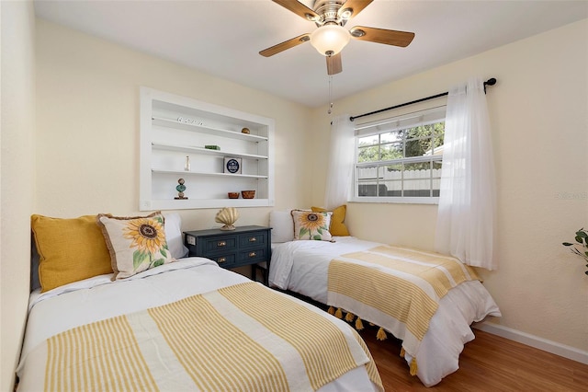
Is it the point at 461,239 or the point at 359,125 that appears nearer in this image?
the point at 461,239

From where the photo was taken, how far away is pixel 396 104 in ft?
10.1

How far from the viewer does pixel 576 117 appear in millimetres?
2039

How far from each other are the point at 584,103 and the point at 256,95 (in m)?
3.03

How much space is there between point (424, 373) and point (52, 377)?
1875 mm

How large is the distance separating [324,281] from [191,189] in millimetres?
1726

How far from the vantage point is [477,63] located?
8.23ft

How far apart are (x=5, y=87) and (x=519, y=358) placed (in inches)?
128

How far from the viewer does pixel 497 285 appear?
2.39 metres

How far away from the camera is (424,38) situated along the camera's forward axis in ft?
7.29

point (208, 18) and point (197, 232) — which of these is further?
point (197, 232)

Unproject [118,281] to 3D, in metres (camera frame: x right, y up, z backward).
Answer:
(-1.15, -0.56, -1.75)

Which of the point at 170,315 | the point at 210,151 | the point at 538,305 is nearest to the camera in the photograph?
the point at 170,315

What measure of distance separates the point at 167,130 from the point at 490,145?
10.2ft

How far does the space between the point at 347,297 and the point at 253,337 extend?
51.3 inches

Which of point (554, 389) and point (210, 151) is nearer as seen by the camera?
point (554, 389)

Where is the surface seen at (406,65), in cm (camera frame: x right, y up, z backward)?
(114, 131, -270)

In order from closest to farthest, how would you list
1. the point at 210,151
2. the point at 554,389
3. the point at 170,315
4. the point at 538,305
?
the point at 170,315 < the point at 554,389 < the point at 538,305 < the point at 210,151

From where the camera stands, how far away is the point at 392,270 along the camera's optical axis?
2.05 meters

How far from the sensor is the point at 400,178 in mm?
3154

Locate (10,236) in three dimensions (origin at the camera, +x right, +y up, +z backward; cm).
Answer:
(-96, -14, -91)

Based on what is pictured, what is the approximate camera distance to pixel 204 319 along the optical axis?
124 cm

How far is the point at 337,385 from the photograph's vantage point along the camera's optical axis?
1.05 meters
